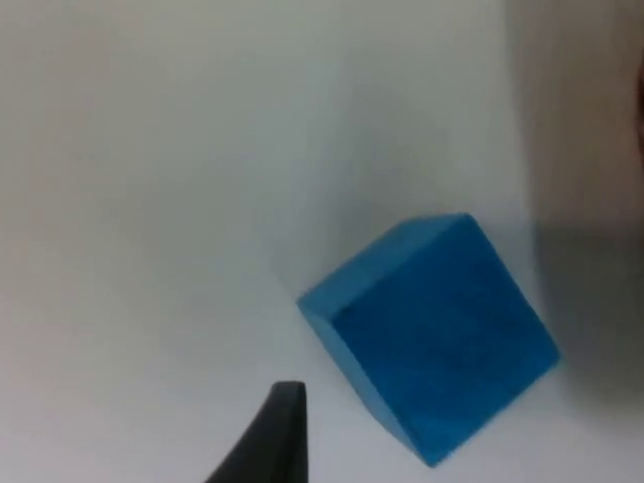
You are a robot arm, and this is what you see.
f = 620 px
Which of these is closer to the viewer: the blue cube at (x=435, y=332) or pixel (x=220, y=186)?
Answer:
the blue cube at (x=435, y=332)
